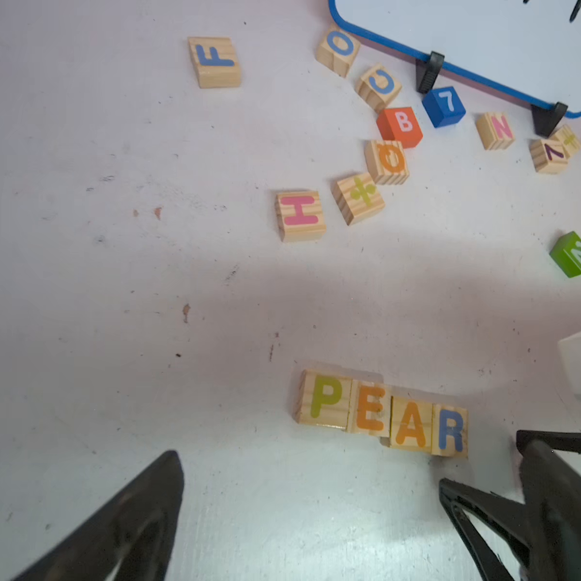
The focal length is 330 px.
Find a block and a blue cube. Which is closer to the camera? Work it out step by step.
Block: at (213, 53), depth ≈ 23.2 cm
Blue cube: at (442, 103), depth ≈ 29.7 cm
Depths: 23.2 < 29.7
Answer: block
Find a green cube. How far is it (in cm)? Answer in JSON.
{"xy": [571, 252], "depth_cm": 30.3}
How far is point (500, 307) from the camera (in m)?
0.276
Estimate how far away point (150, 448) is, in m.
0.173
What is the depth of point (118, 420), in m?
0.172
